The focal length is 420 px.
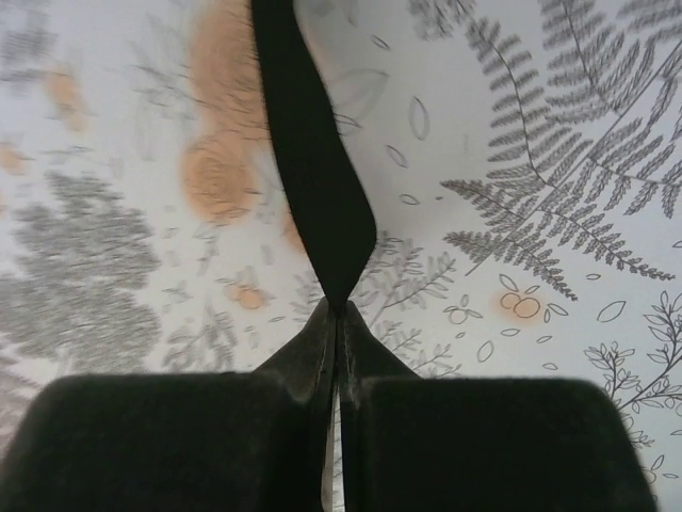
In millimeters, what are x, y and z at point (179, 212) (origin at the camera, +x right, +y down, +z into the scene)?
(-66, -17, 168)

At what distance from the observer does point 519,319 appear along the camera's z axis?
15.2 cm

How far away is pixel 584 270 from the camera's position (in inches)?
5.44

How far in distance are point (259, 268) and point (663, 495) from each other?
0.191 metres

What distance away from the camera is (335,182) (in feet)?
0.476

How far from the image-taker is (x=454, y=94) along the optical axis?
0.407ft

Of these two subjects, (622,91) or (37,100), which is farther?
(37,100)

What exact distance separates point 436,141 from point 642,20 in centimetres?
5.8

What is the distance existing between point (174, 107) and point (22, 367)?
203mm

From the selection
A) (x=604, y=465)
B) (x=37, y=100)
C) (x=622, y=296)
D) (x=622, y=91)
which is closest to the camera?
(x=604, y=465)

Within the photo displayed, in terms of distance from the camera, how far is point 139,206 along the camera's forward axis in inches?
6.76

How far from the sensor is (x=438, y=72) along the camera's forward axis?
0.402ft

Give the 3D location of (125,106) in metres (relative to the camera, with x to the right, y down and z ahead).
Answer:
(-0.080, -0.054, 0.153)

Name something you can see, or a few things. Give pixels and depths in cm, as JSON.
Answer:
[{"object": "black ribbon", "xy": [309, 160], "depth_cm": 14.4}, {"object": "leaf-printed counter", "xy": [597, 128], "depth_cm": 11.9}]

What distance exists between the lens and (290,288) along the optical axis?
17.1 cm

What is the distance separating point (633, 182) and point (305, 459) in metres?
0.123

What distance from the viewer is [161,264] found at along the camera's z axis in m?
0.183

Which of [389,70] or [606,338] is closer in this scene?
[389,70]
